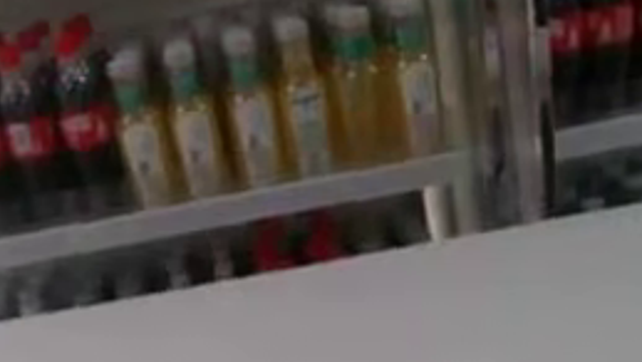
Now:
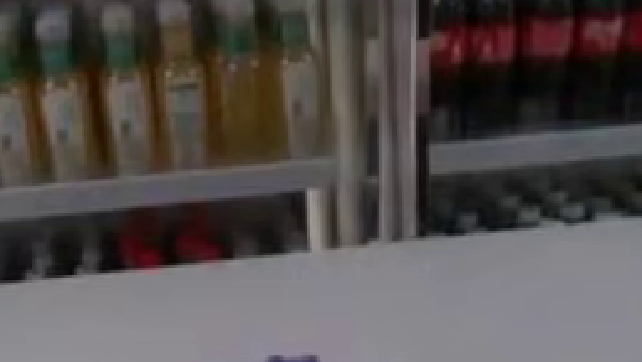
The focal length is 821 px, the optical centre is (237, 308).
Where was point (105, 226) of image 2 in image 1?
[237, 236]
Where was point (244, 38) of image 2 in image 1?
[360, 45]
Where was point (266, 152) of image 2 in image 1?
[389, 153]
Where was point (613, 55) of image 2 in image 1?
out of view
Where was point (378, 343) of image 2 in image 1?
[554, 309]
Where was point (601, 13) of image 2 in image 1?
out of view
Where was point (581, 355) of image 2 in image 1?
out of view
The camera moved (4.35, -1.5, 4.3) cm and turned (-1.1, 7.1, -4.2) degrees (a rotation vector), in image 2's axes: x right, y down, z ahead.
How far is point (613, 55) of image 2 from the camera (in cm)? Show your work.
Same point in image 1: out of view, so can't triangulate
Estimated depth ≈ 105.5 cm
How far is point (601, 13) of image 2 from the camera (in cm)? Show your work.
Same point in image 1: out of view, so can't triangulate
Estimated depth ≈ 103.2 cm
